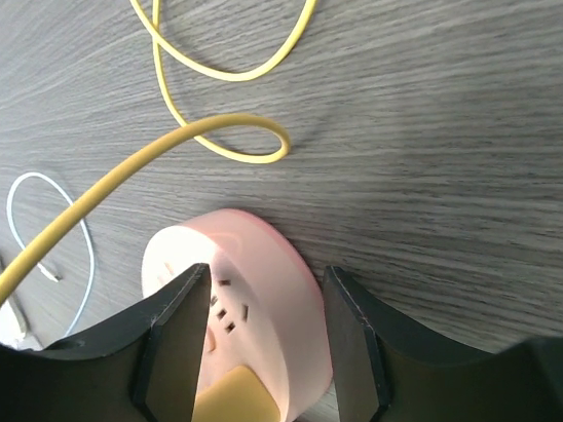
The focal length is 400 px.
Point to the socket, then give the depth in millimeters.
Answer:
(272,295), 142 millimeters

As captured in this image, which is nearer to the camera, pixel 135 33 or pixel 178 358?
pixel 178 358

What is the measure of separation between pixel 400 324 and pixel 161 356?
0.051 meters

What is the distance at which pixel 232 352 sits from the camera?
0.159 metres

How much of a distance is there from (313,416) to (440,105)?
0.144 meters

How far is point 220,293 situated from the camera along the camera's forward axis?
0.508 ft

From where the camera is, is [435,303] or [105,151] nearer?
[435,303]

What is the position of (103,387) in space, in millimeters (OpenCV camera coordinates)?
(-26, 25, 56)

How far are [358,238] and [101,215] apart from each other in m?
0.227

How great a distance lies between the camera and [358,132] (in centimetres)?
12.9

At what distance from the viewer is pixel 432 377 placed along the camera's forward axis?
0.157 feet

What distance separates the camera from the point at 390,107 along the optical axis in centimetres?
11.9

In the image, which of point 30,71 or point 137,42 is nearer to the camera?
point 137,42

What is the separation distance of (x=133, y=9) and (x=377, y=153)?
152mm

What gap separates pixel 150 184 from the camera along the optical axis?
0.764 ft

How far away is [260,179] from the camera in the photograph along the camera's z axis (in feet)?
0.546

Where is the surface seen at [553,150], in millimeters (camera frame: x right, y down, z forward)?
(63, -14, 94)

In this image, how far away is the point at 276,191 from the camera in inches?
6.36
